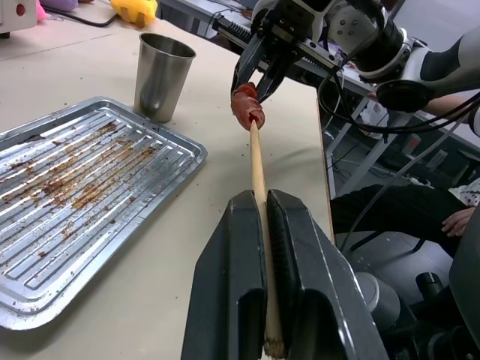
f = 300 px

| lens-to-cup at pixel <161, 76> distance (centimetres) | 32.0 |
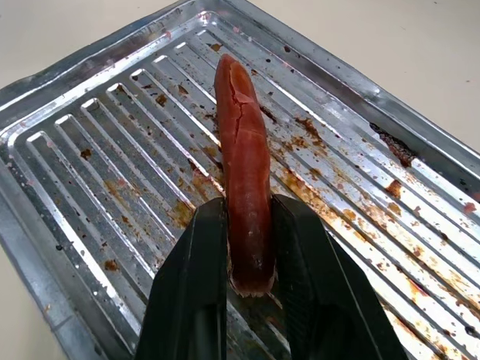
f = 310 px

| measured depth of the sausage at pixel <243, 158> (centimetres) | 10.6 |
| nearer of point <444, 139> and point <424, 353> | point <424, 353> |
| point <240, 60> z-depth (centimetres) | 15.8 |
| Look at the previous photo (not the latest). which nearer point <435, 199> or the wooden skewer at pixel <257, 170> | wooden skewer at pixel <257, 170> |
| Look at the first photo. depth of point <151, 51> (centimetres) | 30.4 |
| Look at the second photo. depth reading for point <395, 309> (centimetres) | 10.8 |
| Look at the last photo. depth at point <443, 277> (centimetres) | 11.3 |
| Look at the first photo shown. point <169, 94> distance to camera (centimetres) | 34.0 |
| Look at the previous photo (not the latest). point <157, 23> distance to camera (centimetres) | 68.2 |
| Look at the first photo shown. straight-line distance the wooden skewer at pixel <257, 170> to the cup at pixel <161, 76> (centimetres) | 24.0 |
